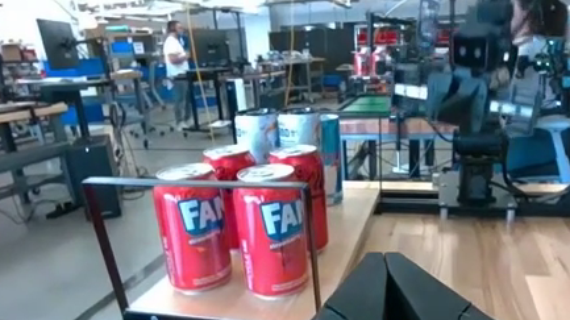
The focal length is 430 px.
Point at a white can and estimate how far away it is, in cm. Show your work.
Position in the image: (257, 136)
Edge pixels: (236, 136), (277, 136)
Size in pixels = 277 - 236 = 41 px
True size ≈ 5.5 cm
Distance from the camera = focal length × true size / size in pixels = 430 × 5.5 / 41 = 57.7 cm
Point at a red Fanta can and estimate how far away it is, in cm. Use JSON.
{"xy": [231, 160], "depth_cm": 49.3}
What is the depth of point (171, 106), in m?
5.036
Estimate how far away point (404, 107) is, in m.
0.560
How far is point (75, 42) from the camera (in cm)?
409.2
